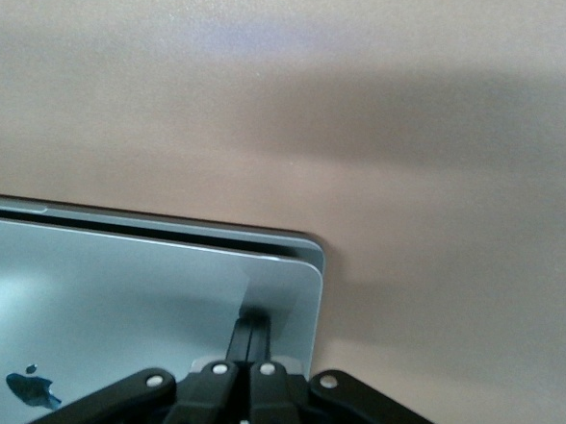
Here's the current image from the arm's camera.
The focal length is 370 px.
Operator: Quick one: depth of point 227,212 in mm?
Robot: Approximately 161 millimeters.
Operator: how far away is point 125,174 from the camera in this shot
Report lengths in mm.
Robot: It's about 159 millimeters away.
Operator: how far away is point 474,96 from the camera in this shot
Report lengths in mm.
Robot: That's 132 millimeters.
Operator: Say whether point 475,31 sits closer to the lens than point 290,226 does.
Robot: yes
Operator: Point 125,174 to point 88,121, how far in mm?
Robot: 26 millimeters or so.
